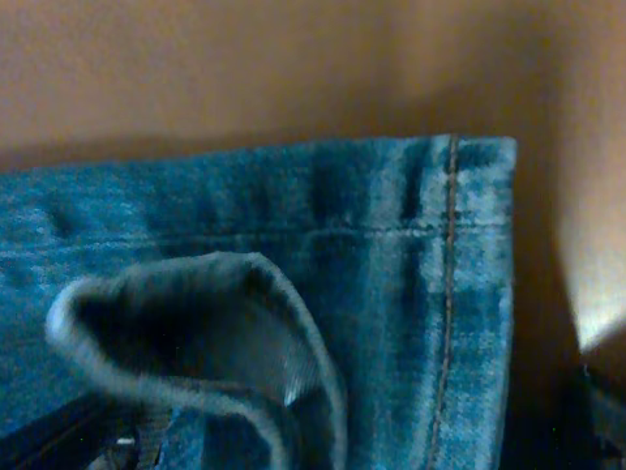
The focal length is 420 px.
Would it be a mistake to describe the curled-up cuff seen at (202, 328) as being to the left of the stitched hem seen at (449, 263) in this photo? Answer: no
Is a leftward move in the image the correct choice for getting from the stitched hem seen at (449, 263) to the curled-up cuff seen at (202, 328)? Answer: yes
